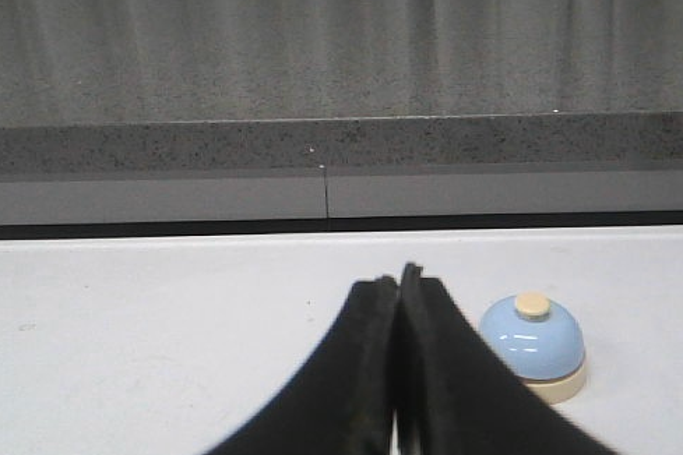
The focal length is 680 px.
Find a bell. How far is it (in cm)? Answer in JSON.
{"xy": [537, 344], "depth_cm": 36.5}
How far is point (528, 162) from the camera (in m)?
0.516
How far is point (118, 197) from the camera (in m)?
0.542
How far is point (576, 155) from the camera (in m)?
0.513
